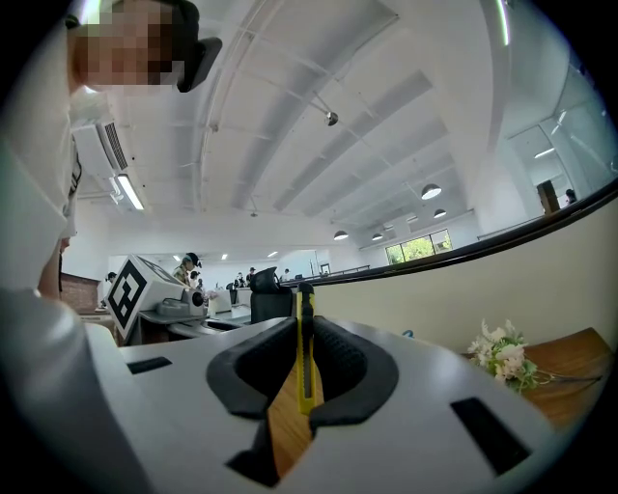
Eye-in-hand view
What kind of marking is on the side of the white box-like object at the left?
A black and white square code-like marker

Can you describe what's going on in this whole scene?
A wide fisheye view looks out past a gripper with black jaws, which has a yellow and black utility knife between them. Behind it is a bright, white-ceilinged indoor space with hanging lamps and several people in the distance. A person with a blurred face stands close by on the left, and pale flowers lie on a wooden surface on the right.

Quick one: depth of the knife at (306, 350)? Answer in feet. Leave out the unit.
0.3

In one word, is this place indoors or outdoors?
Indoors

